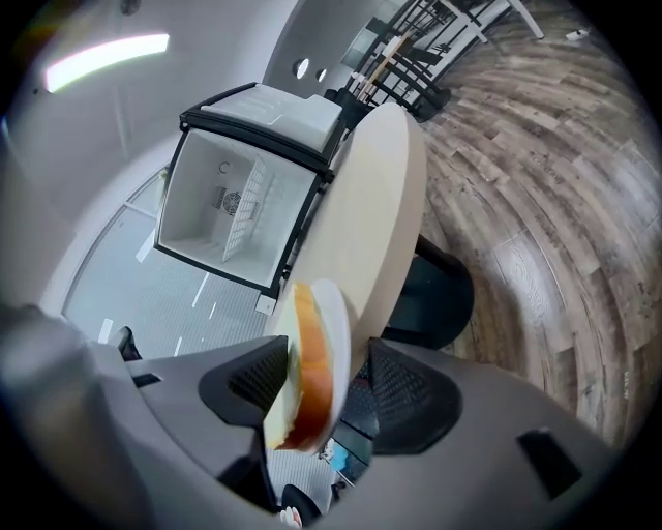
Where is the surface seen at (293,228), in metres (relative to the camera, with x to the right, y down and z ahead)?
(-0.110, -0.106, 0.446)

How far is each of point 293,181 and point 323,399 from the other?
2.187 ft

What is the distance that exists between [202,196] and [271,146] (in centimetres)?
40.1

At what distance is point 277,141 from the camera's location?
325mm

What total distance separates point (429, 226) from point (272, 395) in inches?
45.66

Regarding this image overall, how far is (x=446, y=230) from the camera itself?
801mm

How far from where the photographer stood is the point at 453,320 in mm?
598

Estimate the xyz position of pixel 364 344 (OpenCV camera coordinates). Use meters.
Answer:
(0.022, 0.053, 0.096)

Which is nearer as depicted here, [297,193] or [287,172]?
[287,172]

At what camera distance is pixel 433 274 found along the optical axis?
76.9 centimetres

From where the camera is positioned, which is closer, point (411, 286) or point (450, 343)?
point (450, 343)

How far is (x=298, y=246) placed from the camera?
49.9 cm

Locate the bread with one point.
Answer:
(309, 372)

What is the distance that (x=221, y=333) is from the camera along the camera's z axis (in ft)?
2.769

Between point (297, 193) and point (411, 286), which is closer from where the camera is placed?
point (297, 193)

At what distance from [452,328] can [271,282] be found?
801 mm

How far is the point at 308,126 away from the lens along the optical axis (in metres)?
0.316

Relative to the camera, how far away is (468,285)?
23.15 inches
